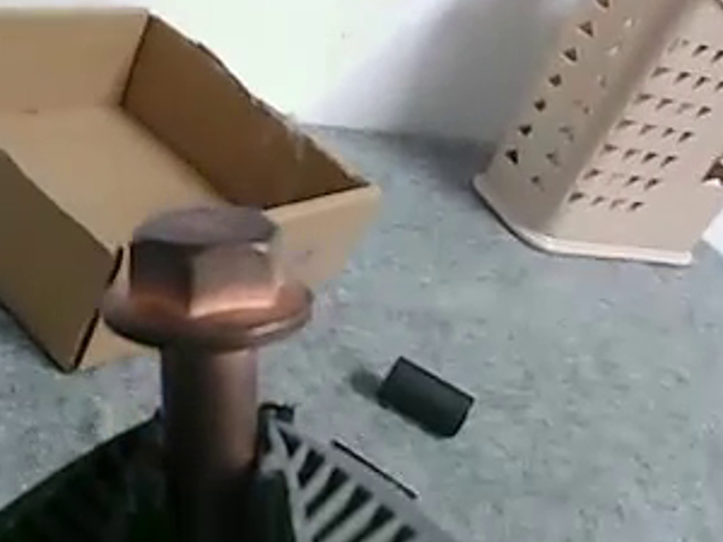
The spot at (271, 68) is how far from the camera? No need to be exact.
I'd say 585 millimeters.

How far from the camera would you say the spot at (442, 44) is? No need to be exact.
Roughly 640 millimeters from the viewpoint.

Give me the direct distance from the spot at (22, 384) to the spot at (300, 198). No need to be exact.
176 millimeters or so.

how far away is the spot at (87, 381) from the spot at (280, 538)
No need to be exact.
approx 270 millimeters

Depth estimate for the spot at (324, 348), please. No need to be exact.
Around 442 millimeters.

Between the spot at (87, 381) and the spot at (300, 198), which is nearer the lens?
The closer one is the spot at (87, 381).

Looking at this photo, is the spot at (22, 384) or the spot at (280, 538) farther from where the picture was taken?
Farther: the spot at (22, 384)

